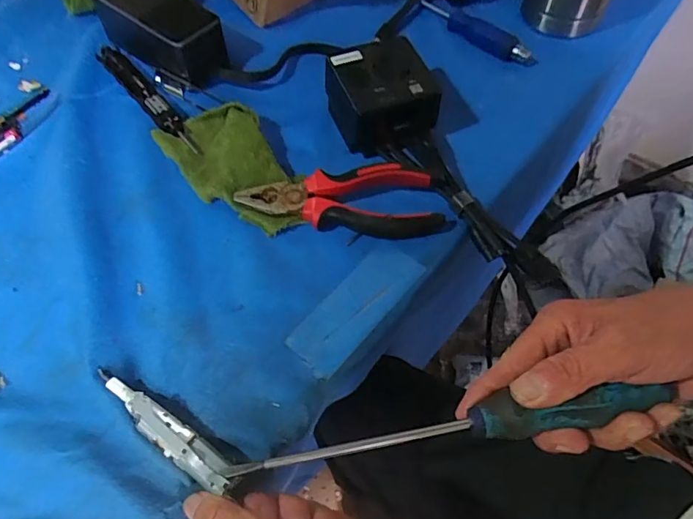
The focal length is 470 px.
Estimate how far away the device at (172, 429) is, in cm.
28.7
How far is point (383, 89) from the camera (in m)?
0.374
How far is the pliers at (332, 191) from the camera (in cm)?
36.4
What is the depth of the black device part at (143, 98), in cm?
42.9
